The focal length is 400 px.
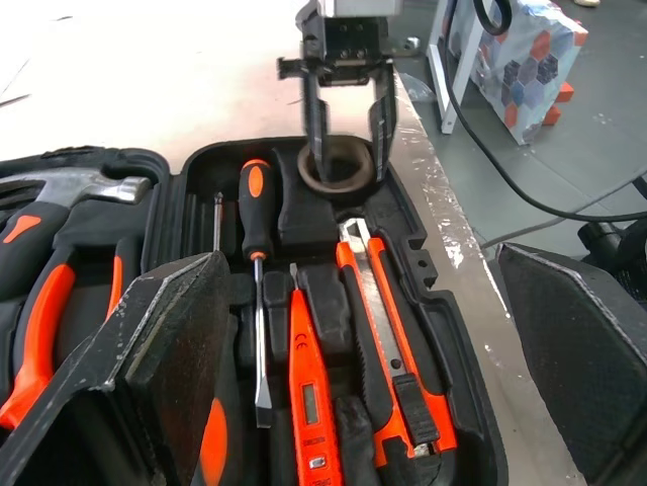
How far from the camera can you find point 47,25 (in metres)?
0.418

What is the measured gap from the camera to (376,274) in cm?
21.5

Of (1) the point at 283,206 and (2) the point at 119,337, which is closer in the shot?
(2) the point at 119,337

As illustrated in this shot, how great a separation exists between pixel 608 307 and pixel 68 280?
217 millimetres

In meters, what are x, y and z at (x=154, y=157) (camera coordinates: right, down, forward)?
(-0.109, -0.057, 0.255)

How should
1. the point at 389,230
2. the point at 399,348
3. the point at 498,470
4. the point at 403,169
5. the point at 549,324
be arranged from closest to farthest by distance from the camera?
the point at 549,324
the point at 498,470
the point at 399,348
the point at 389,230
the point at 403,169

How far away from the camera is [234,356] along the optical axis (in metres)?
0.185

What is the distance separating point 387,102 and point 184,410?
233 millimetres

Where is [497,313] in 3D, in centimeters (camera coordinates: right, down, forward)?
(9.3, 3.7, 21.4)

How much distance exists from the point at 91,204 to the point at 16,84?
21.4 centimetres

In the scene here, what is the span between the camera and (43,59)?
0.373 m

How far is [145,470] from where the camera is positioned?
60mm

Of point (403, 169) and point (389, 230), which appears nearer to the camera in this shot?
point (389, 230)

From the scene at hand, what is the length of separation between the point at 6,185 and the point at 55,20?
0.303 m

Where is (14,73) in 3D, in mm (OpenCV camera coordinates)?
(-279, -155, 353)

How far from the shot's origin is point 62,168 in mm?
245

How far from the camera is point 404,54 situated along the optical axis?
252 millimetres

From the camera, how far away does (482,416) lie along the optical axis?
161 millimetres

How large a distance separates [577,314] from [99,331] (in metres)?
0.079

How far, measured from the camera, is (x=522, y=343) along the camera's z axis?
9.0 centimetres

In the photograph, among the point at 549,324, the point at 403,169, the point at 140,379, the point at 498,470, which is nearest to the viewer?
the point at 140,379

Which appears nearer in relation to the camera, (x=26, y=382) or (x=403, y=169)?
(x=26, y=382)

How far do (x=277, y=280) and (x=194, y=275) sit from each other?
13.1 centimetres
